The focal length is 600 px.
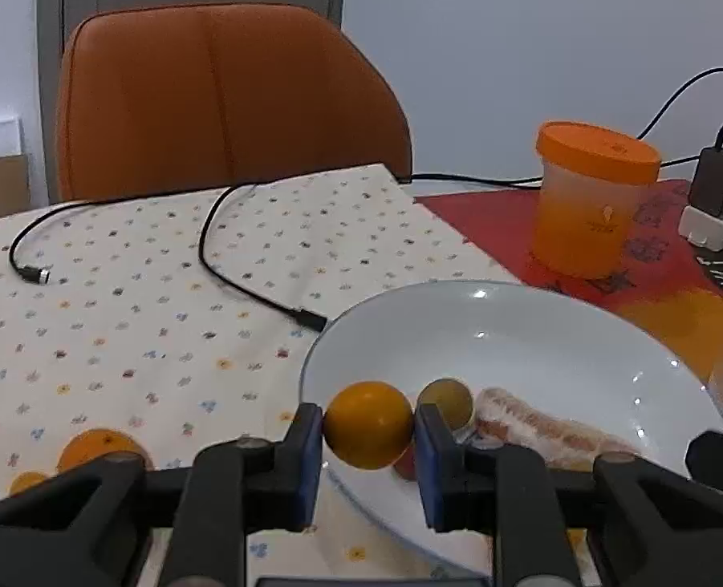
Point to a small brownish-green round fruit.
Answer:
[447,399]

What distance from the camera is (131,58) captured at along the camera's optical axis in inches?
21.90

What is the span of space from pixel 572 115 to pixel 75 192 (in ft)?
2.778

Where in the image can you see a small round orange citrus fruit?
(368, 425)

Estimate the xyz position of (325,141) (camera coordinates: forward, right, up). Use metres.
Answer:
(0.747, -0.047, 0.194)

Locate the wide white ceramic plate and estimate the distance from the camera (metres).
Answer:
(547,335), 0.334 metres

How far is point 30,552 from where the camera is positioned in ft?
0.203

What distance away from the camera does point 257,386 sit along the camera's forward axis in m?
0.308

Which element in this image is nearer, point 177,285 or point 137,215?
point 177,285

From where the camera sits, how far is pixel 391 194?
0.550 meters

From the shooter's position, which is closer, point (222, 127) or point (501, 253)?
point (501, 253)

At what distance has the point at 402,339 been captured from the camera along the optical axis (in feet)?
1.043

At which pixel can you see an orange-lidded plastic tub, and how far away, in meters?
(595,199), 0.420 meters

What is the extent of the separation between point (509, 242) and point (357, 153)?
323mm

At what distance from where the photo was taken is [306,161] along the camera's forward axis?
74.4cm

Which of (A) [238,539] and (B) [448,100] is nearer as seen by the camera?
(A) [238,539]

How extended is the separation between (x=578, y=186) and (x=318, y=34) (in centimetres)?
44.8

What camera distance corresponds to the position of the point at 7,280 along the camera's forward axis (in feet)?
1.207

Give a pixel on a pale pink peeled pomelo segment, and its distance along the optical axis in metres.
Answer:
[547,431], 0.260 metres

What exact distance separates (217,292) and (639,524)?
1.107ft

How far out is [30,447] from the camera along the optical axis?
0.814ft

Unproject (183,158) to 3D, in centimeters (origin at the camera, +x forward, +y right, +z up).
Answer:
(62.5, -19.6, 14.7)
